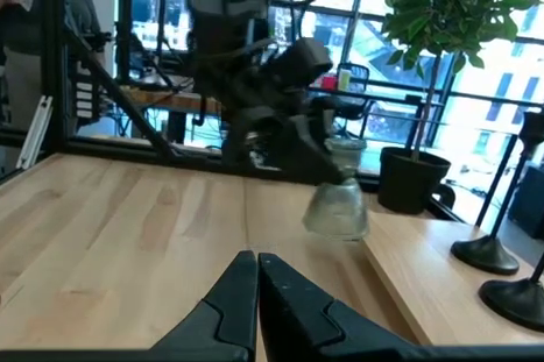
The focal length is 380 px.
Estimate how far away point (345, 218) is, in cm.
38.1
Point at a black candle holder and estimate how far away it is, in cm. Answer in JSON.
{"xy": [482, 254], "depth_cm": 44.1}
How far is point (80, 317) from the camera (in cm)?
33.7
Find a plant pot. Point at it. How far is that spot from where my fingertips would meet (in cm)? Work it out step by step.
Where the fingertips would meet: pixel (264, 274), depth ≈ 10.9 cm
Plant pot: pixel (410, 178), depth ≈ 66.9 cm
Ahead = object depth − fingertip depth = 66.9 − 10.9 = 56.0 cm
Right of the fingertips ≈ 31.4 cm
Down from the fingertips ≈ -7.3 cm
Total distance = √(ahead² + right² + down²) = √(56.0² + 31.4² + (-7.3)²) = 64.6 cm
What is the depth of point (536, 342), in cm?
31.7
